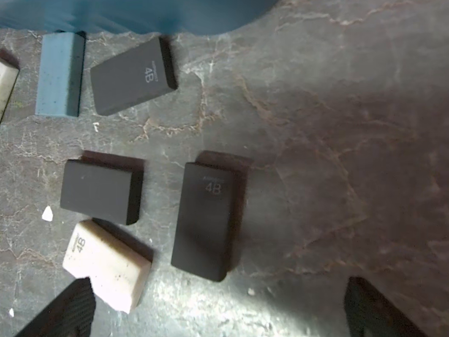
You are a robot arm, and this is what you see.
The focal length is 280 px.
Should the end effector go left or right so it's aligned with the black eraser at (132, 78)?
left
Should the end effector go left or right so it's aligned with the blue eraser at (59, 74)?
left
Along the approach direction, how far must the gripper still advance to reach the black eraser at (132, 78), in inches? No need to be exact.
3 inches
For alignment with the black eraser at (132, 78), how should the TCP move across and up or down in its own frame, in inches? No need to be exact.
left 2 inches and up 2 inches
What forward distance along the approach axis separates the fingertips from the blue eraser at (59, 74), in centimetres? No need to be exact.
9 centimetres
